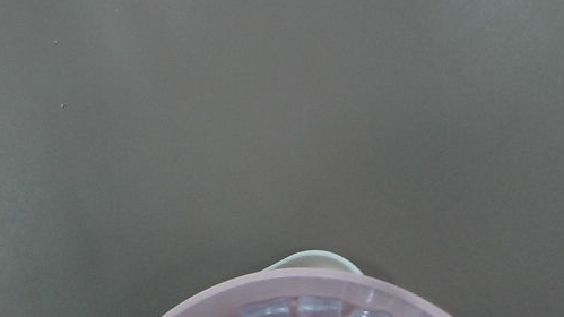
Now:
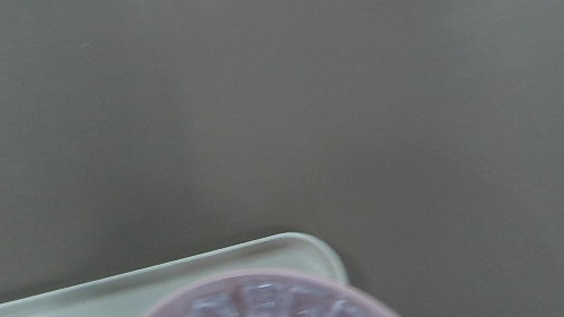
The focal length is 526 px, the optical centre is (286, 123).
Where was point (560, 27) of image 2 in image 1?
out of view
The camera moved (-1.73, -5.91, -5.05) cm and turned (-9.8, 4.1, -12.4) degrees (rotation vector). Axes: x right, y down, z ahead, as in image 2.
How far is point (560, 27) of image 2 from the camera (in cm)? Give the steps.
Match in image 1: out of view, so can't triangulate
Depth ≈ 38.2 cm
